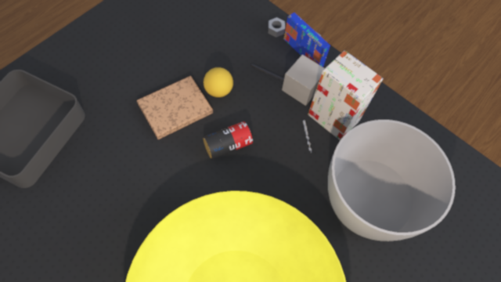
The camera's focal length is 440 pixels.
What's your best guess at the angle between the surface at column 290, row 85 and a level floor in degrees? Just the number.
90
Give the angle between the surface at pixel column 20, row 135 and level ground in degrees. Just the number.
0
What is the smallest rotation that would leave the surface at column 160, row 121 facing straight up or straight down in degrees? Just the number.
0
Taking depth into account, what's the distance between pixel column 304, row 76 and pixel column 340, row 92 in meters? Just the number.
0.088
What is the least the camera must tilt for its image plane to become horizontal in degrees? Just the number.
26
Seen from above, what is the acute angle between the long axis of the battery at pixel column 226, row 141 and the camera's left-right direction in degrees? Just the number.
25
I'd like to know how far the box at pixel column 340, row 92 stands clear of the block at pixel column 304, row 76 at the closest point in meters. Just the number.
0.012
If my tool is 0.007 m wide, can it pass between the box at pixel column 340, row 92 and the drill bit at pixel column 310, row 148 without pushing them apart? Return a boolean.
true
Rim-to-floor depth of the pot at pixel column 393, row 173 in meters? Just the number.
0.084
